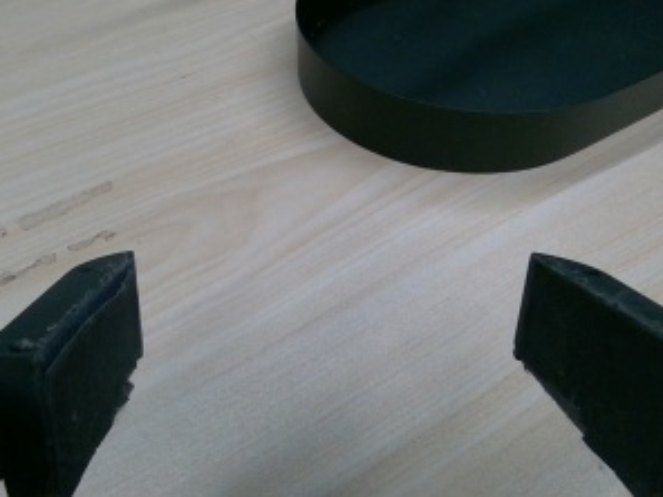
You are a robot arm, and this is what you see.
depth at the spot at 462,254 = 182 millimetres.
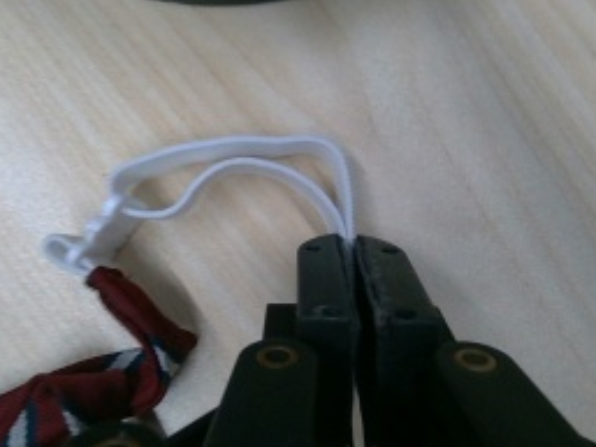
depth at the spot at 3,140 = 113 millimetres.
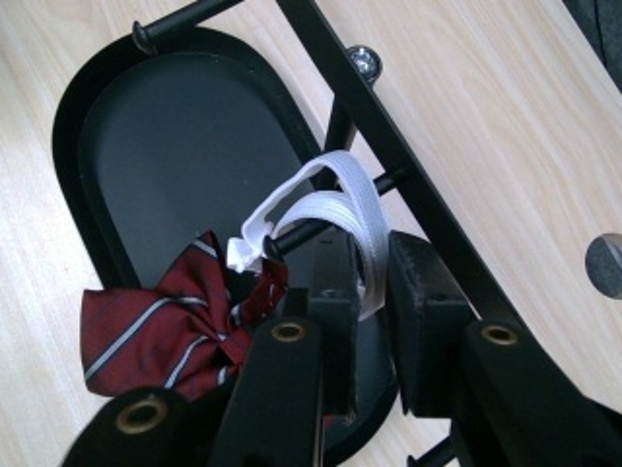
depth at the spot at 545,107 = 323 millimetres.
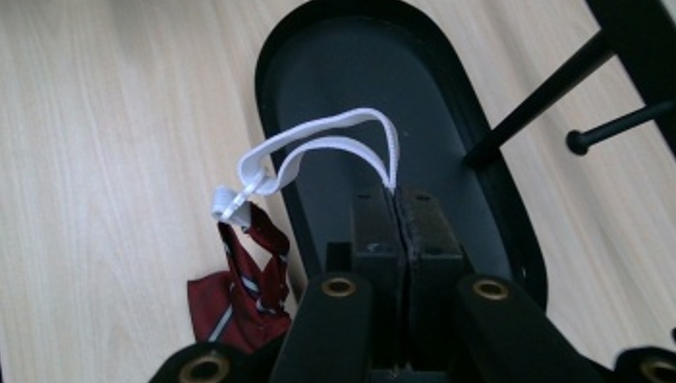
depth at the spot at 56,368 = 270 millimetres.
